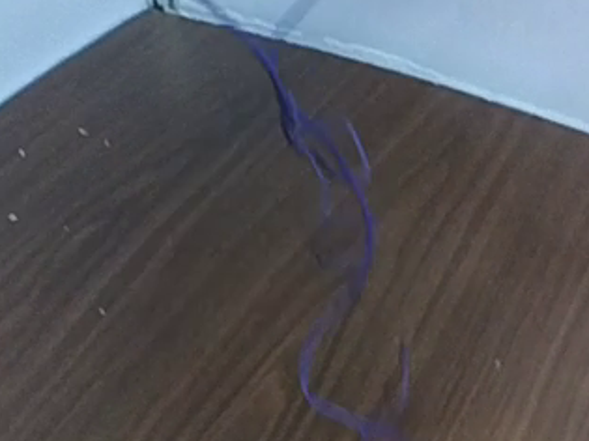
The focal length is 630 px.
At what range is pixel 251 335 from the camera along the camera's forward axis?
0.377 m

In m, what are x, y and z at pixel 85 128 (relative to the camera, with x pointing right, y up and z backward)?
(-0.191, 0.084, -0.550)

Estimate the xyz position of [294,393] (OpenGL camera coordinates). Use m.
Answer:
(-0.001, -0.097, -0.346)

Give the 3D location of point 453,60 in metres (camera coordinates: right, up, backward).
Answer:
(0.157, 0.162, -0.606)

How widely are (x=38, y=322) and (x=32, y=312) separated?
0.034 ft

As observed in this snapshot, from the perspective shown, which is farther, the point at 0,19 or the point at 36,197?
the point at 0,19

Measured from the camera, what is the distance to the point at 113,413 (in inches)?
13.52

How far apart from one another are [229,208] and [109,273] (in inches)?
3.91

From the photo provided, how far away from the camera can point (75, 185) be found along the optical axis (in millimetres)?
491

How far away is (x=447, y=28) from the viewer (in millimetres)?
587

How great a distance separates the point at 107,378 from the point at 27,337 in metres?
0.071

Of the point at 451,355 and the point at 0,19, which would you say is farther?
the point at 0,19

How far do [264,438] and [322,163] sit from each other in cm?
23.4

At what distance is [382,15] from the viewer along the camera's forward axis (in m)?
0.620

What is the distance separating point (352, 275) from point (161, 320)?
12.6cm

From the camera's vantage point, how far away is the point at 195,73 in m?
0.604

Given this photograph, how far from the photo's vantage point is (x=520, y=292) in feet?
1.262

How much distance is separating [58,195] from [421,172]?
288 mm

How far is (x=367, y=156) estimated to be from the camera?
19.49 inches

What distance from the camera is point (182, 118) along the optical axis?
549mm

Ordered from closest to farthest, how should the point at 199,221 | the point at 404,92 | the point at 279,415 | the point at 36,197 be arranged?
the point at 279,415, the point at 199,221, the point at 36,197, the point at 404,92

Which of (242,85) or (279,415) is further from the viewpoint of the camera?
(242,85)

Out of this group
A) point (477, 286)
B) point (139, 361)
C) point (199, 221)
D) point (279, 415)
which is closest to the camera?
point (279, 415)
